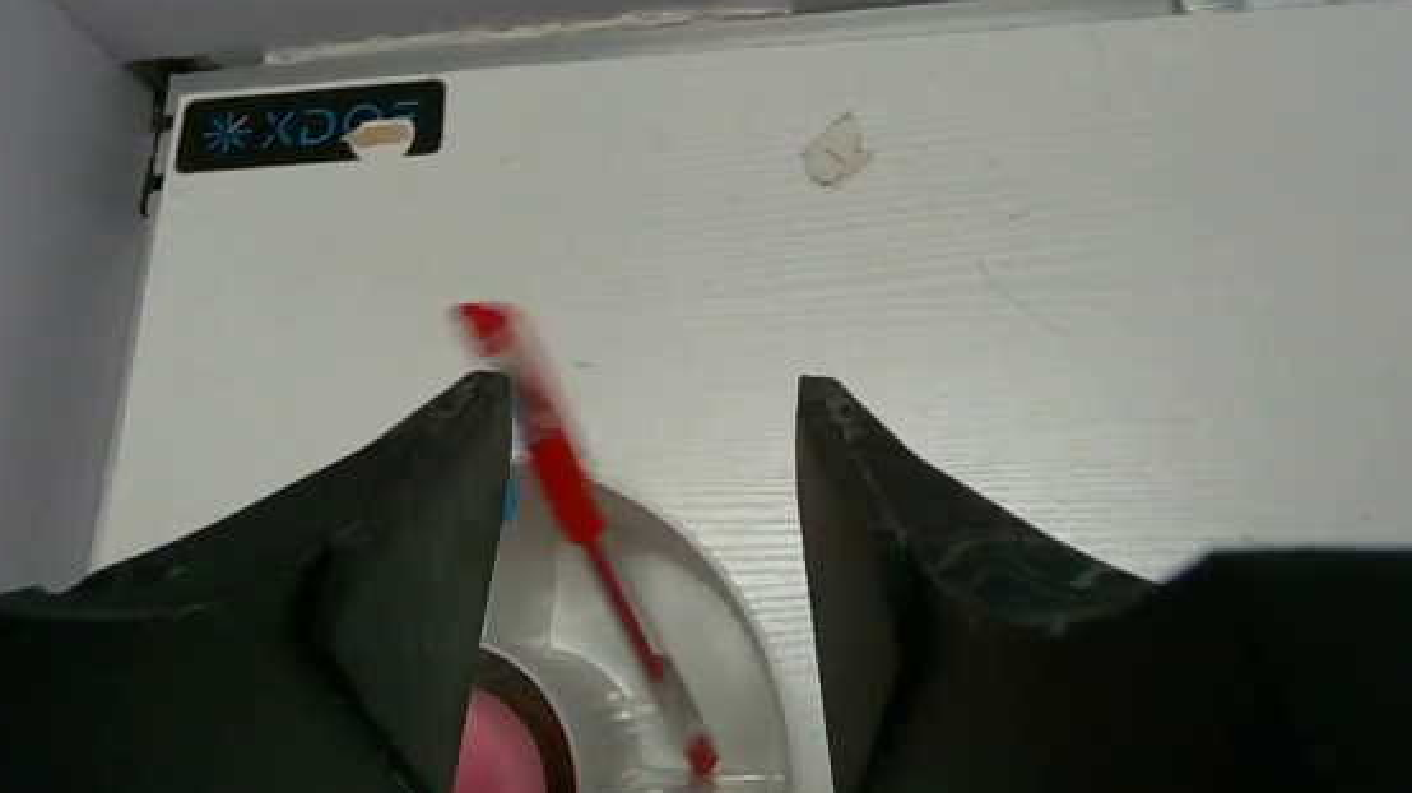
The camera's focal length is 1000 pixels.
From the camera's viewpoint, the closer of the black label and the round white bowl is the round white bowl.
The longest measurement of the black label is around 11 cm.
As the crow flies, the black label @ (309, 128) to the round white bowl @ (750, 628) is 26 cm.
